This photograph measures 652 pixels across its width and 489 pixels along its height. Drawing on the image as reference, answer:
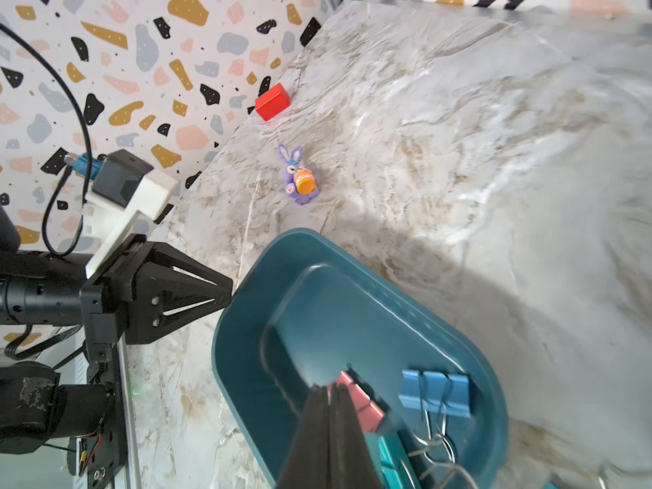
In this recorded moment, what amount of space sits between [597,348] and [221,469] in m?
0.362

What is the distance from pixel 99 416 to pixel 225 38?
0.634 m

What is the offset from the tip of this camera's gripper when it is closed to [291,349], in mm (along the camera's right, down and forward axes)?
(-40, 59, 212)

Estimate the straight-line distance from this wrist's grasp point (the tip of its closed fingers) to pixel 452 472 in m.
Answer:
0.173

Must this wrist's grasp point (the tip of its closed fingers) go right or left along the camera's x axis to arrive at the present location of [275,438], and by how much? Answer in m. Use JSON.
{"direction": "left", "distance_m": 0.045}

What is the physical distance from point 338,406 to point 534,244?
0.764 feet

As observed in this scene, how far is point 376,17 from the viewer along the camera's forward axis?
461mm

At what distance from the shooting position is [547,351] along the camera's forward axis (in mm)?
202

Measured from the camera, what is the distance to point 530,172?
25.2cm

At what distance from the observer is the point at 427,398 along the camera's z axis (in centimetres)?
21.2

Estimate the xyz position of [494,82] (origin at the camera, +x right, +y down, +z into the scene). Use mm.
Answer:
(191, -170, 305)

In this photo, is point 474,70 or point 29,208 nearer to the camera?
point 474,70

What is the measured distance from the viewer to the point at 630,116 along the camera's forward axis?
0.228 m

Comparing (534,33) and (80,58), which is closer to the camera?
(534,33)

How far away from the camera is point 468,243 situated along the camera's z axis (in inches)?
10.12

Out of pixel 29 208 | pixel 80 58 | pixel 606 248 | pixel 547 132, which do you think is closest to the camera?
pixel 606 248

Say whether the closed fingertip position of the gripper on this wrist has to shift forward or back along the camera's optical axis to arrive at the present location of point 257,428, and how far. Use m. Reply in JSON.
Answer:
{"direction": "forward", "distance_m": 0.141}

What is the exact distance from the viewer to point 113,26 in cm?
44.6

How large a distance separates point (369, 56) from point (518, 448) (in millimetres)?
483

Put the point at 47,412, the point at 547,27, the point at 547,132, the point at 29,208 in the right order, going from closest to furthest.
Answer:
the point at 547,132
the point at 547,27
the point at 47,412
the point at 29,208

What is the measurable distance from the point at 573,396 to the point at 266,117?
531 millimetres

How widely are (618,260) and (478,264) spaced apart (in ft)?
0.301

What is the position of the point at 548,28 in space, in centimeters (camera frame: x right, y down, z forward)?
(24.6, -22.2, 29.7)

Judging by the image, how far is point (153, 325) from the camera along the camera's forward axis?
0.242m

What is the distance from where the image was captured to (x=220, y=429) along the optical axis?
0.322 m

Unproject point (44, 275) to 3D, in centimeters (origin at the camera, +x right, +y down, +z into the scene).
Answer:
(-21.4, 2.2, 21.2)

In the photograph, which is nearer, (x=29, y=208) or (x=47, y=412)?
(x=47, y=412)
